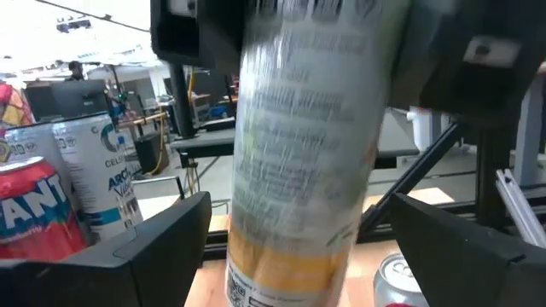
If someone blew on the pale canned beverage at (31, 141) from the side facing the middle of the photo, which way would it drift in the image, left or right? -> left
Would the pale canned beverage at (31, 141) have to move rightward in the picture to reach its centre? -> yes
